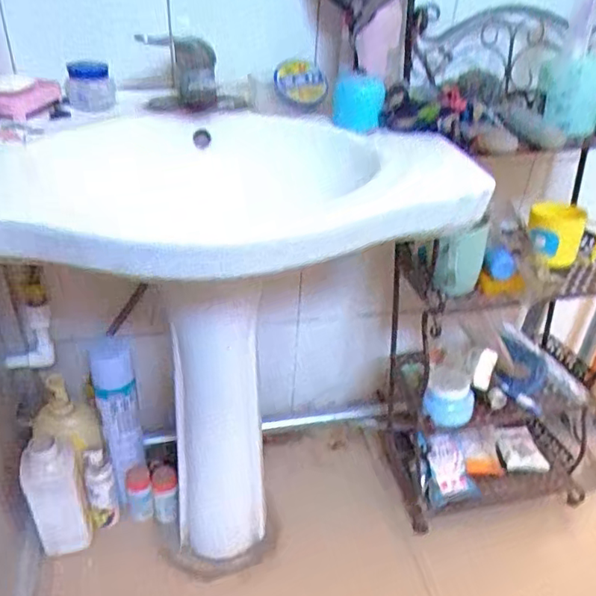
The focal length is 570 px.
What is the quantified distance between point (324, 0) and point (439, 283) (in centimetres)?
39.9

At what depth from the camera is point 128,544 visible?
0.966 m

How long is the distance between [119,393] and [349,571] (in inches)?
19.06

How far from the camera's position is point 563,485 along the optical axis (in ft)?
3.420

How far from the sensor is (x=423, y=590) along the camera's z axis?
933 millimetres

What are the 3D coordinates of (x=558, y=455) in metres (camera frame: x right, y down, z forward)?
(0.484, 0.293, 1.061)

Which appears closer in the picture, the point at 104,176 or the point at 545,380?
the point at 104,176

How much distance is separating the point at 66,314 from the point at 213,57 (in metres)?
0.459

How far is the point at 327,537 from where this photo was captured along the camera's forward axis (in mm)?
1001

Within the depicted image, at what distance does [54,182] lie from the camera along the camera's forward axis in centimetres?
78.9

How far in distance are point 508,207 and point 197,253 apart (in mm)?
621

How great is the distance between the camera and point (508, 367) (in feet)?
3.112

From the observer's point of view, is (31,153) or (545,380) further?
(545,380)

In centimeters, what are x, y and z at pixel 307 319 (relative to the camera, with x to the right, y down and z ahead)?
(1.7, 4.0, 106.6)

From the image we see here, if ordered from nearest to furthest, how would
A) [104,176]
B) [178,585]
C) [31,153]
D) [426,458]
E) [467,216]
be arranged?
[467,216] → [31,153] → [104,176] → [178,585] → [426,458]

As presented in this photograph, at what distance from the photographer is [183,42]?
0.653 meters

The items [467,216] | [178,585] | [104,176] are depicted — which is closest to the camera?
[467,216]

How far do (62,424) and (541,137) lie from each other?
81.3cm

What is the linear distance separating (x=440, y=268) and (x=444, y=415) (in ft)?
0.810

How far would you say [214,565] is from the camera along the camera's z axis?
952 mm

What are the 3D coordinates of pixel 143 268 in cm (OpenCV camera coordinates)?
(-13.0, -2.5, 48.2)

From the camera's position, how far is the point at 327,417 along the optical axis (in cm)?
114.0

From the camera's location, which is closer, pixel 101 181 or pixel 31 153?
pixel 31 153
